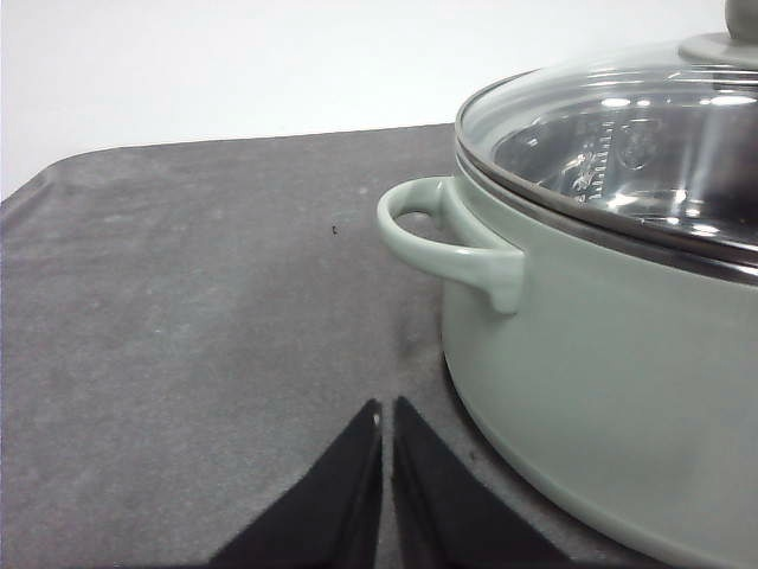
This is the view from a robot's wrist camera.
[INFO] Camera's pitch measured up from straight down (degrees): 58
